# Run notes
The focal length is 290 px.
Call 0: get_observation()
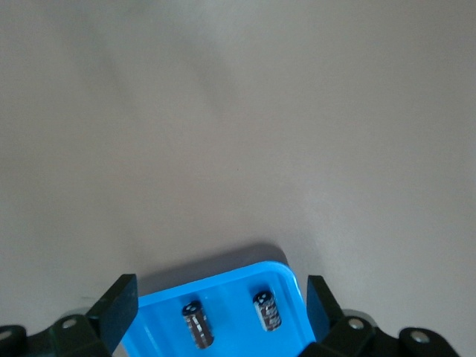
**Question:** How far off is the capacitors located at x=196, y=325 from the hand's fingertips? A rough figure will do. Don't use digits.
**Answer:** eleven inches

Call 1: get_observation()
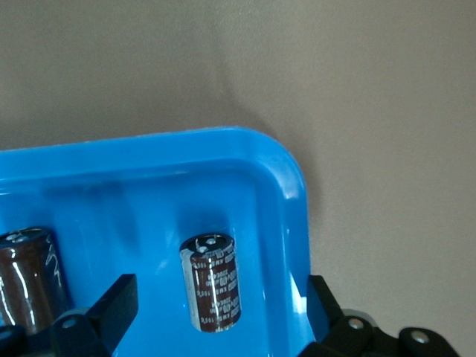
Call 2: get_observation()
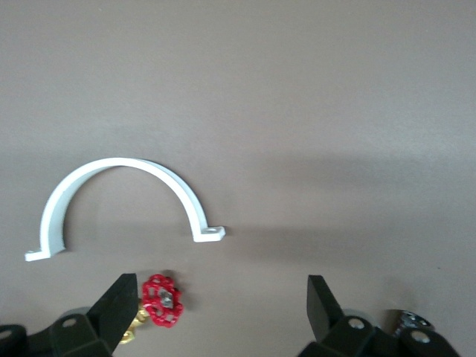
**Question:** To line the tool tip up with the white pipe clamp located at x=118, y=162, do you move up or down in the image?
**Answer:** up

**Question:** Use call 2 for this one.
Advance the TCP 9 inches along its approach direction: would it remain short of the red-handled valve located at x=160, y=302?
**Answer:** no

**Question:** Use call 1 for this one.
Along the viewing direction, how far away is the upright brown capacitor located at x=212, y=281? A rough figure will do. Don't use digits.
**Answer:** six inches

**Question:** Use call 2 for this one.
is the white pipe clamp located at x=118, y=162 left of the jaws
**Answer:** yes

